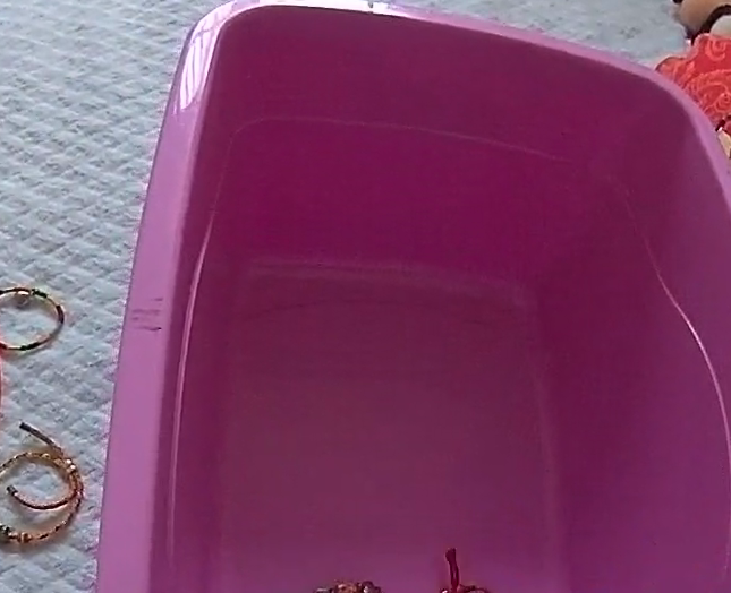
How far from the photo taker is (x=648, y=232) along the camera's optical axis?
0.347 meters

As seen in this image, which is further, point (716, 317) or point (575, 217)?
point (575, 217)

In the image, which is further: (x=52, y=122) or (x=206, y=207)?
(x=52, y=122)

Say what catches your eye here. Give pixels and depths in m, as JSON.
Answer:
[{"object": "purple tub", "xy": [141, 354], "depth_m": 0.196}]

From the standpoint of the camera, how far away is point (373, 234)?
0.416m

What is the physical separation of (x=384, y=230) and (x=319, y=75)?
123 millimetres

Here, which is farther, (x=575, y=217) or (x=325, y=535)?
(x=575, y=217)

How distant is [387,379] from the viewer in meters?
0.410

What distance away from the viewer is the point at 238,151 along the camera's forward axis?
330mm

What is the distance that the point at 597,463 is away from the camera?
0.370 metres

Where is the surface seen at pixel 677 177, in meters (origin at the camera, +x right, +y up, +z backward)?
(0.157, 0.065, -0.324)

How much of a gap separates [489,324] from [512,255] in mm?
48

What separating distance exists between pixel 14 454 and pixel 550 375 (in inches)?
12.84

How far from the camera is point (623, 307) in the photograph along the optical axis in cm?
36.4

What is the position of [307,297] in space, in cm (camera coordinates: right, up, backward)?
(-3.5, 0.0, -42.4)

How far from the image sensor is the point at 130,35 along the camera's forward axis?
1.683 feet

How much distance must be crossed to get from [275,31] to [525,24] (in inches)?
15.58

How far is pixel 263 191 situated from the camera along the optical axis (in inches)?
14.65
